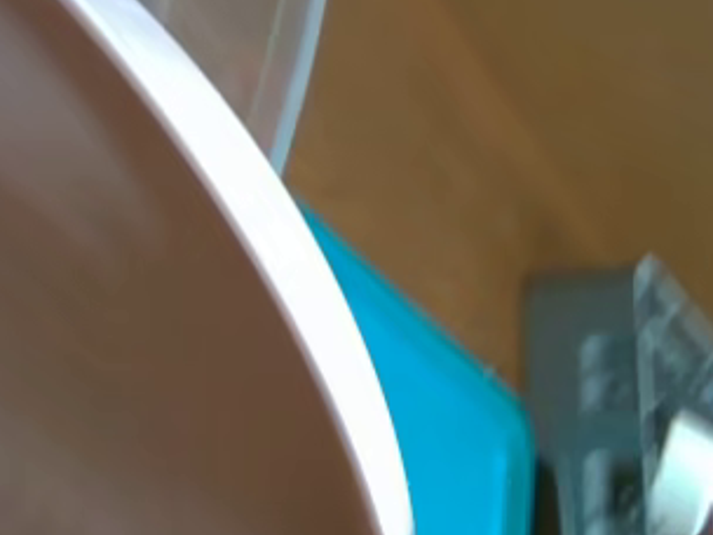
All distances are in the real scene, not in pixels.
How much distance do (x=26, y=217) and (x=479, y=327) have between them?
462mm

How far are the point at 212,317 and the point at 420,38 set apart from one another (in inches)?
18.72

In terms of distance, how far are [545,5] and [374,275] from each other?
33.1 centimetres

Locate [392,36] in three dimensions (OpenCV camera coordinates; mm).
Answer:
(25, -152, 511)

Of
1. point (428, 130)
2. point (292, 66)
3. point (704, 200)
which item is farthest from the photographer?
point (704, 200)

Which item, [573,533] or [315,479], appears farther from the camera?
[573,533]

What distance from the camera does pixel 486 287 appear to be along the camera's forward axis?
22.00 inches

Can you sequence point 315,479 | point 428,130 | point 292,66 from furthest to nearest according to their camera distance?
point 428,130 → point 292,66 → point 315,479

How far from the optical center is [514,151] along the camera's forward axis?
633mm

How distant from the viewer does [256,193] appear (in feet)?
0.25

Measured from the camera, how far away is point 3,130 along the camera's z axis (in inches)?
3.88

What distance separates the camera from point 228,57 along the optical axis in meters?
0.28

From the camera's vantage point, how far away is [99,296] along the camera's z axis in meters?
0.10

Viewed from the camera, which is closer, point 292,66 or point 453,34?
point 292,66

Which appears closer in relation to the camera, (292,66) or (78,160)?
(78,160)

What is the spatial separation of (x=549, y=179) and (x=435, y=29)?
0.20 meters

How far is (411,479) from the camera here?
0.45m

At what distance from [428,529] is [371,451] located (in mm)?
403

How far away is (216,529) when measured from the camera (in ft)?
0.36

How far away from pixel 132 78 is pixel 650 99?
70.8 cm

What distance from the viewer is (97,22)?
70 mm

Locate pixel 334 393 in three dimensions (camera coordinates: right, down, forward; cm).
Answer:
(-0.2, 1.2, 7.5)

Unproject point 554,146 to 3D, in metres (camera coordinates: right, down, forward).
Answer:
(0.185, -0.112, 0.703)
